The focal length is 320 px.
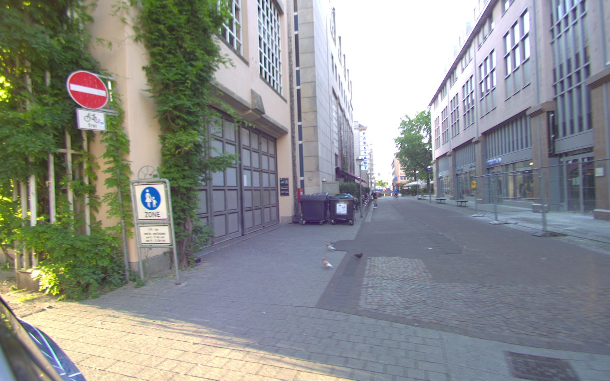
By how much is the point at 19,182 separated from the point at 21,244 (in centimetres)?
110

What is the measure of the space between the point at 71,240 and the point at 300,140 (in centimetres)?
1367

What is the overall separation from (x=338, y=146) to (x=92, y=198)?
23.3 meters

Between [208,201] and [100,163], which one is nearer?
[100,163]

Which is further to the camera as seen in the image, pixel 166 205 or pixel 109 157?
pixel 109 157

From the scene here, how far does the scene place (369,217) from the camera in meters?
19.9

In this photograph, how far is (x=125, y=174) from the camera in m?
5.53

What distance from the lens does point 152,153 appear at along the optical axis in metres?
6.09

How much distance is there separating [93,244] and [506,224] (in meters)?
13.3

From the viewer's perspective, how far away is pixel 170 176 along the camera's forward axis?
20.6 ft

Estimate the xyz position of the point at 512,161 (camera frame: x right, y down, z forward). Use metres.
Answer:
(14.08, -1.81, 21.03)

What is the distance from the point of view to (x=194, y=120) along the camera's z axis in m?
6.52

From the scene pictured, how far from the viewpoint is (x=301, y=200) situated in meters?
14.7

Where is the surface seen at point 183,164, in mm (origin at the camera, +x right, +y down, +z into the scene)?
(-2405, -505, 6517)

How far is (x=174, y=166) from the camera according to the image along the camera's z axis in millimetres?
6423

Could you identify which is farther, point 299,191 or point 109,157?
point 299,191

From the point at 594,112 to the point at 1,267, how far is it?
20080 millimetres

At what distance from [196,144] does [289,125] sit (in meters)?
10.1

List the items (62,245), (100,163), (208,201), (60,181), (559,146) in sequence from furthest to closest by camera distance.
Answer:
(559,146)
(208,201)
(100,163)
(60,181)
(62,245)

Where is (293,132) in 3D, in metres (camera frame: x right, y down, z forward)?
(-0.35, -2.87, 16.35)

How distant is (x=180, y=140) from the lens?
6033mm

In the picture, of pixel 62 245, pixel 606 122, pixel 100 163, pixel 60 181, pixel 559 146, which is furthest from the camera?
pixel 559 146

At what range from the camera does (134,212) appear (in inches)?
203
